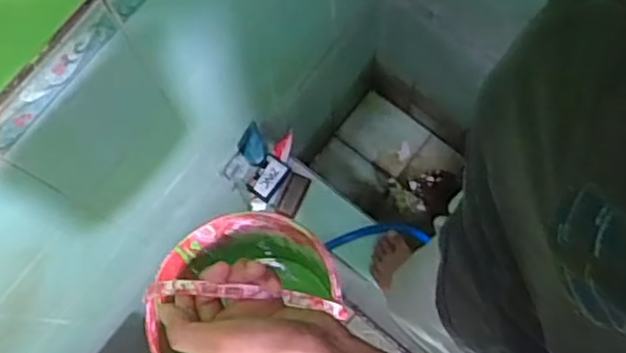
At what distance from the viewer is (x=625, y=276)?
304 millimetres

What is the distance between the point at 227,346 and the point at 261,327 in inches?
1.00

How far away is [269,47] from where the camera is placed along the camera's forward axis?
4.172 ft

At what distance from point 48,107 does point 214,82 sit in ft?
1.403

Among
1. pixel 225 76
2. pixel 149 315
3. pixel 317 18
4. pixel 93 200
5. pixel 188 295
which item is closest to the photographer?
pixel 188 295

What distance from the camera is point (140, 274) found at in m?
1.478

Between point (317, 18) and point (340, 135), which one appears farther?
point (340, 135)

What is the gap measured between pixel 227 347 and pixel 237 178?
1.152 m

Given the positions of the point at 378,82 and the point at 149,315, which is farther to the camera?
the point at 378,82

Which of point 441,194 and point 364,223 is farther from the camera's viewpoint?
point 441,194

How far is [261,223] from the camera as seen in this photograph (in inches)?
26.91

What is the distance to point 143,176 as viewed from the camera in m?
1.181

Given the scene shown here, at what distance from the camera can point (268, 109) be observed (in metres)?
1.486

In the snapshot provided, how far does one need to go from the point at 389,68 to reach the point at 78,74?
1366 mm

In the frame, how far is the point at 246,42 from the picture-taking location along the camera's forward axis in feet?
3.894

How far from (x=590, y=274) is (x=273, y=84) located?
3.719 feet

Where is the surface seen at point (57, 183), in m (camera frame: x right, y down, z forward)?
(-0.354, 0.010, 0.928)

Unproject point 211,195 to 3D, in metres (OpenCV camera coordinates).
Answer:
(-0.234, 0.043, 1.546)

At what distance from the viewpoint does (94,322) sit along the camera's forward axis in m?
1.474

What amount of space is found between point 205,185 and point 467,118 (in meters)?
0.888

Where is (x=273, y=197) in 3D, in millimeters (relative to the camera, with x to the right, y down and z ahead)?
(-90, 47, 1514)

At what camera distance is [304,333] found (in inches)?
17.63

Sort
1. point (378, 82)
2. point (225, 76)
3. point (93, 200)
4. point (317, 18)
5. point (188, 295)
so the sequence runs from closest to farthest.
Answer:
point (188, 295) < point (93, 200) < point (225, 76) < point (317, 18) < point (378, 82)
